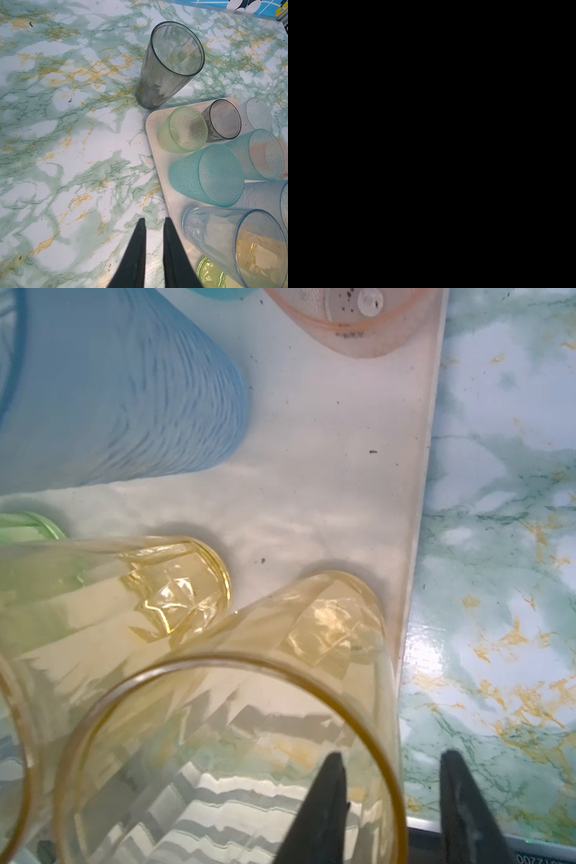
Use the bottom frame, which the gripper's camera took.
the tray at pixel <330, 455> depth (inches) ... 8.4
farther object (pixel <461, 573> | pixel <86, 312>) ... pixel <461, 573>
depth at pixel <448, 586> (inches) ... 8.4
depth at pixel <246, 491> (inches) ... 9.0
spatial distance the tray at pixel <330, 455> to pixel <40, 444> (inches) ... 5.3
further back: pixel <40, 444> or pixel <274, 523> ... pixel <274, 523>
